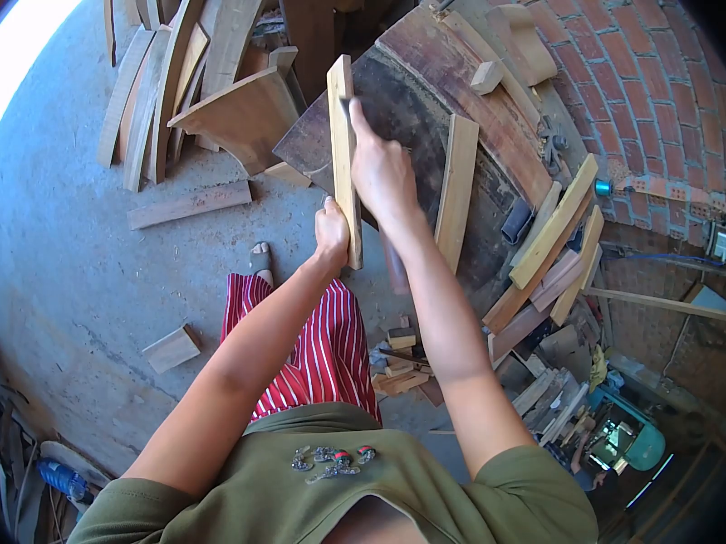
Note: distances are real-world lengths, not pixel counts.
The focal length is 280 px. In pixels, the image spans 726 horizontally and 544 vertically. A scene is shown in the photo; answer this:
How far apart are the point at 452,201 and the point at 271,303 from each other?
0.358m

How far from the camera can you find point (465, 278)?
0.563m

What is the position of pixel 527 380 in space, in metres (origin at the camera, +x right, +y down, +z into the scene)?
(1.311, 0.851, 1.809)

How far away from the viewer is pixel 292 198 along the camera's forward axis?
3.569 ft

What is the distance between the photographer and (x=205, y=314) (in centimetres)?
108.3

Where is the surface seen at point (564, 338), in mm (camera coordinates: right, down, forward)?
(1321, 429, 1436)

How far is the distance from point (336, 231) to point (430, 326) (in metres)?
0.186

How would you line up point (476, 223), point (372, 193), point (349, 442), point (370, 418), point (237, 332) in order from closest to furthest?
1. point (349, 442)
2. point (237, 332)
3. point (372, 193)
4. point (370, 418)
5. point (476, 223)

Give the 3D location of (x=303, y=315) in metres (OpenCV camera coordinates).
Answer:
(-0.072, 0.054, 0.333)

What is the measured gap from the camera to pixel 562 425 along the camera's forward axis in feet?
4.532

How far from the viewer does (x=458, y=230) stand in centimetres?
50.3

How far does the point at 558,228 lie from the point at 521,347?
1.167 ft

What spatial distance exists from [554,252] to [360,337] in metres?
0.547

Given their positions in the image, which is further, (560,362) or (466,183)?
(560,362)

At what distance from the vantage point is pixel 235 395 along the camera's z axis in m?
0.224

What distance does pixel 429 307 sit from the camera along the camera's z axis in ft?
0.988

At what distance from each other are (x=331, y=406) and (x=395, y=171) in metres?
0.317

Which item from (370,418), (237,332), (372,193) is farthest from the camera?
(370,418)

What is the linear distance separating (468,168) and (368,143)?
258mm

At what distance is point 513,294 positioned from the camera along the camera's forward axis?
59.0 centimetres

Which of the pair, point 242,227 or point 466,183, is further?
point 242,227

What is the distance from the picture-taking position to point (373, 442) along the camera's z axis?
20.4cm

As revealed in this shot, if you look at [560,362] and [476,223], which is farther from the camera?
[560,362]
